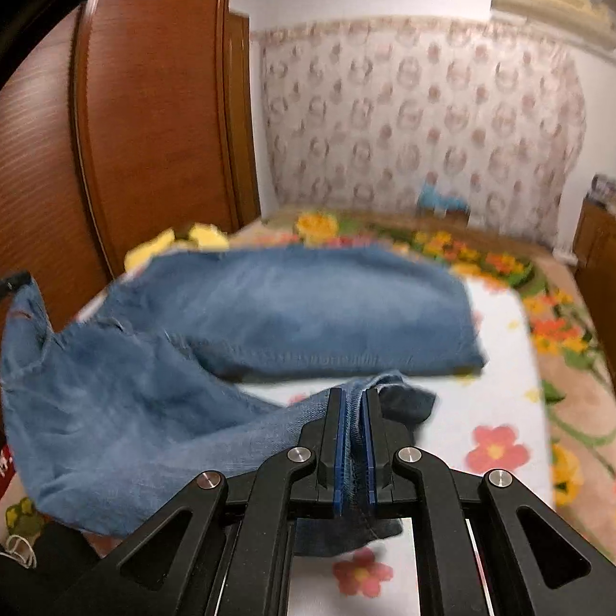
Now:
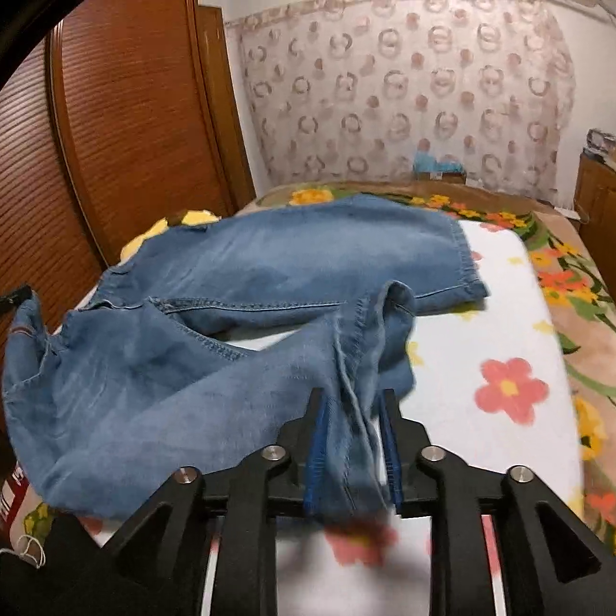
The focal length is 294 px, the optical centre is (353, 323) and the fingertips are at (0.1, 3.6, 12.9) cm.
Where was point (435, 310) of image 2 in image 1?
[436, 373]
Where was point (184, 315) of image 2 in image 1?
[199, 354]
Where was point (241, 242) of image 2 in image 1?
[254, 279]
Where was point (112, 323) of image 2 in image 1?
[124, 349]
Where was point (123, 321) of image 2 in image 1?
[136, 350]
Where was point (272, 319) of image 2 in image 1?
[285, 370]
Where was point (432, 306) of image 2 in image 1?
[434, 370]
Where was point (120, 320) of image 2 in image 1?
[133, 349]
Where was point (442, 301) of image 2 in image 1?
[443, 367]
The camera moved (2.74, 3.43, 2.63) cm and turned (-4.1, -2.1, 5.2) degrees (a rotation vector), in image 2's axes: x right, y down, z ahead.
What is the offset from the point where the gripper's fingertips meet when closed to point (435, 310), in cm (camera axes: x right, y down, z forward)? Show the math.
Match in image 1: (436, 373)
Lens distortion: too large to triangulate
Depth by eye ≈ 22.6 cm
Right of the camera ≈ 6.5 cm
Down from the camera ≈ -1.1 cm
Offset = (right, down, depth) - fingertips = (6.5, -1.1, 22.6) - (0.1, 3.6, 12.9) = (6.4, -4.7, 9.7) cm
Between the fingers? no
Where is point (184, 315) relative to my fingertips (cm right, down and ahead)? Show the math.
Match in image 1: (199, 354)
Lens distortion: too large to triangulate
Depth by eye ≈ 22.9 cm
Right of the camera ≈ -14.9 cm
Down from the camera ≈ -0.7 cm
Offset = (right, down, depth) - fingertips = (-14.9, -0.7, 22.9) - (0.1, 3.6, 12.9) = (-15.0, -4.3, 10.0) cm
Between the fingers? no
